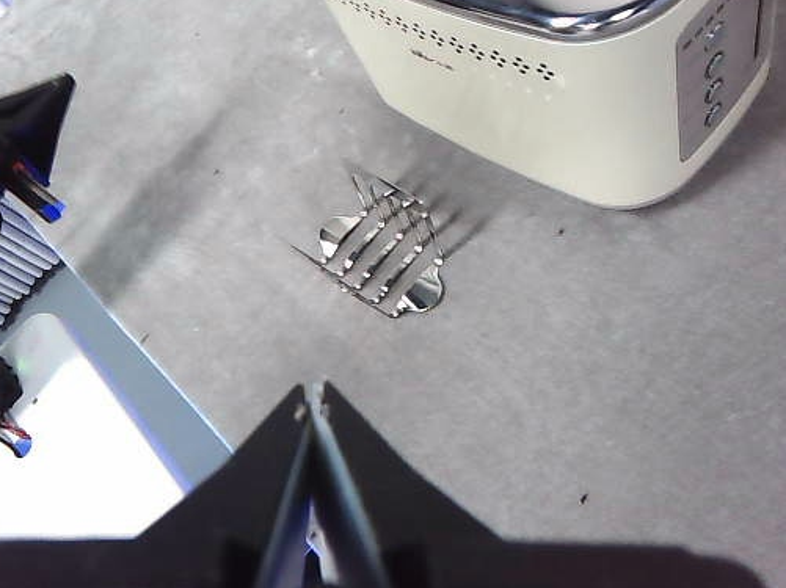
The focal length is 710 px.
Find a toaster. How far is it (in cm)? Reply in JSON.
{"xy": [600, 68], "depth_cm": 31.7}
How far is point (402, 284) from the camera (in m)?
0.49
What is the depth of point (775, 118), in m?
0.42
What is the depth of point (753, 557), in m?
0.34
